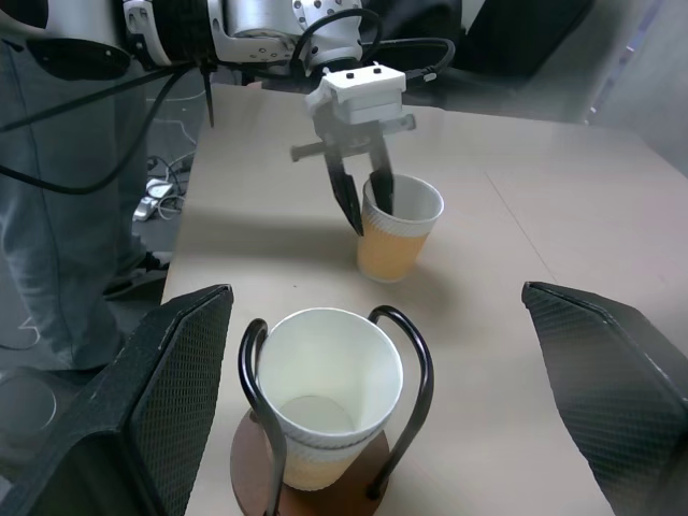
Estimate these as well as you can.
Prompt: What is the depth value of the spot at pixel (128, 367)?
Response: I'd estimate 2.6in.

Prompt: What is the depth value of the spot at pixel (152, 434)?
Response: I'd estimate 2.5in.

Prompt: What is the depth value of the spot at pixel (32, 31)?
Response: I'd estimate 10.7in.

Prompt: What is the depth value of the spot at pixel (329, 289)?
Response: I'd estimate 15.4in.

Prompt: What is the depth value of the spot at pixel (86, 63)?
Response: I'd estimate 11.9in.

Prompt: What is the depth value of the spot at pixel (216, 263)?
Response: I'd estimate 15.4in.

